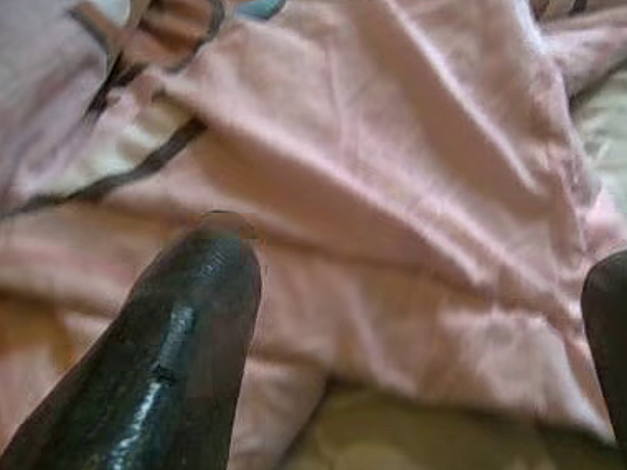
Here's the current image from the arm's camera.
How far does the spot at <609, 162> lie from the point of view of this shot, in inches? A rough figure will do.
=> 16in
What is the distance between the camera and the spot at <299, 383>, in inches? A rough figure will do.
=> 11in
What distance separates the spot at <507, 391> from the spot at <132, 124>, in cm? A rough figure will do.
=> 22cm
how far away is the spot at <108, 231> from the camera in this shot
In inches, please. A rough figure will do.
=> 12in
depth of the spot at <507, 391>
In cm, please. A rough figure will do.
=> 27cm
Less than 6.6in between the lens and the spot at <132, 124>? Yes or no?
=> no
